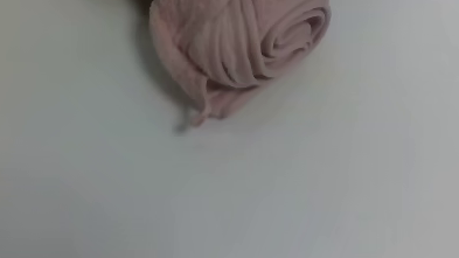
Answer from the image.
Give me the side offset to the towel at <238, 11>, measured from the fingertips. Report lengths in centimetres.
1.9 right
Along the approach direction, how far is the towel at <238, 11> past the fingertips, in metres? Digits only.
0.250
